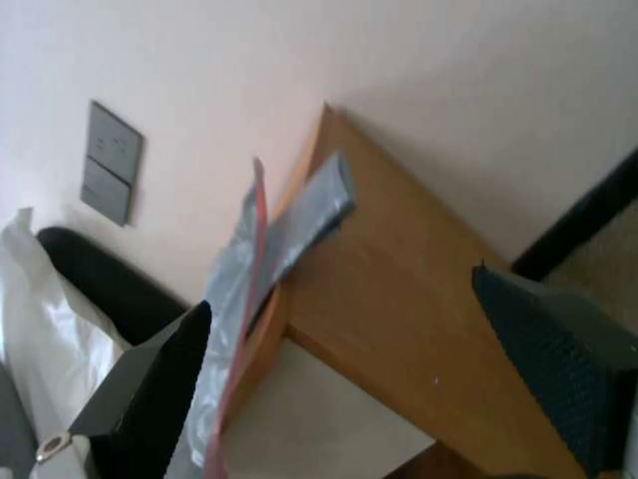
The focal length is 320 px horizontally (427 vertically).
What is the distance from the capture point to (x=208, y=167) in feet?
1.888

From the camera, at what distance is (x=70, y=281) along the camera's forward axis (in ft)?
2.197

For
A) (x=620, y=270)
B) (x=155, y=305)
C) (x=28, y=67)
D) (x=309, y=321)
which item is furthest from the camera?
(x=155, y=305)

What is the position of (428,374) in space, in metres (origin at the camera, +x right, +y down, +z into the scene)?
(0.102, 0.093, 0.304)

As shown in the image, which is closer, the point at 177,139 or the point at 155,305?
the point at 177,139

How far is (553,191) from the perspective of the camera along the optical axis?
494mm

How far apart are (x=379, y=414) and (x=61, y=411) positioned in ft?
2.051

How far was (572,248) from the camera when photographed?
52.8cm

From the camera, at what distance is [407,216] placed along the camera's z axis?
443mm

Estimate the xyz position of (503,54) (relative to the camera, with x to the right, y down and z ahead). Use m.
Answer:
(0.237, -0.184, 0.415)

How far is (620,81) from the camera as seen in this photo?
40.8 cm

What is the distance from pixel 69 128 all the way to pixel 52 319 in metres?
0.277

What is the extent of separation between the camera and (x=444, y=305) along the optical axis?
380mm

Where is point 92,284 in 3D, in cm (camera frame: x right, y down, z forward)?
(-47.3, 6.4, 66.9)

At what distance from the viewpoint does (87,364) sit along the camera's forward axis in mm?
612

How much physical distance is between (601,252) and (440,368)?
1.207 ft

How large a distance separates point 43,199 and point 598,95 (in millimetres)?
974

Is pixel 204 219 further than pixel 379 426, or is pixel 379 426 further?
pixel 204 219

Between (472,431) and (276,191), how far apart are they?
405 mm

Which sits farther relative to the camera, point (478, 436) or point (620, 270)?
point (620, 270)

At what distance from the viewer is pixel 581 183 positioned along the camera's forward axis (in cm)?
48.1

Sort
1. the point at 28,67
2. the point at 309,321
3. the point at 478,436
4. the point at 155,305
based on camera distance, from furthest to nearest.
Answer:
1. the point at 155,305
2. the point at 28,67
3. the point at 478,436
4. the point at 309,321

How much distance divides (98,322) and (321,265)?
568mm
